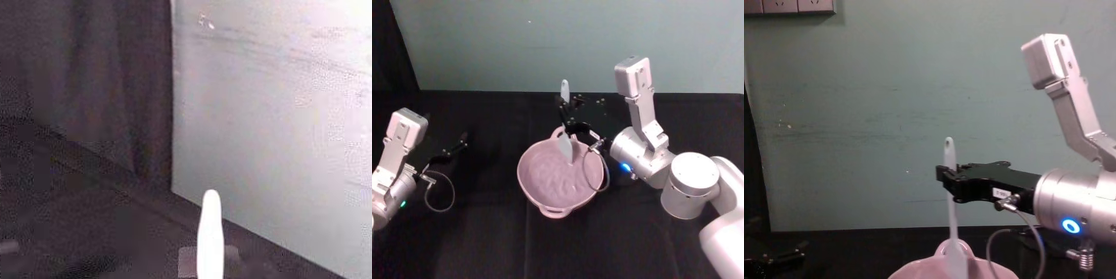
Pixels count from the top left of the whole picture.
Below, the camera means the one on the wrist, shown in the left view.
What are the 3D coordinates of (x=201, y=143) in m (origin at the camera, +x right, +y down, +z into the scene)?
(0.036, 0.008, 0.917)

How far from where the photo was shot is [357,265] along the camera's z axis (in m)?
0.766

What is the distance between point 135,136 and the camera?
3.048 feet

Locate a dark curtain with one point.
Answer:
(8, 17)

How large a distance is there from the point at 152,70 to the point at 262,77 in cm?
23.8

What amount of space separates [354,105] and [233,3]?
289mm

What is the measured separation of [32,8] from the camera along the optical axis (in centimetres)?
73.6

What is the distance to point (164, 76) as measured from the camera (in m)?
0.861

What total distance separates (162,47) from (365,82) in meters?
0.404

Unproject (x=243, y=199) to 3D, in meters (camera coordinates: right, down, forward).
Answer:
(0.125, 0.127, 0.890)

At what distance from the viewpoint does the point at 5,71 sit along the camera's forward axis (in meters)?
0.763

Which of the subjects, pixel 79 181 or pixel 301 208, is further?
pixel 301 208

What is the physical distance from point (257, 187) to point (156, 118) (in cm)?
26.6

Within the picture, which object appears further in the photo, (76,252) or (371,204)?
(371,204)

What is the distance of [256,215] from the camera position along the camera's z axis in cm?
88.1

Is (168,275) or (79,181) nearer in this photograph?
(168,275)

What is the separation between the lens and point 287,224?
83.8 cm

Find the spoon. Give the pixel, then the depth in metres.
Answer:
[207,252], 0.146 metres

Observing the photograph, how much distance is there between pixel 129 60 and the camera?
0.858 m
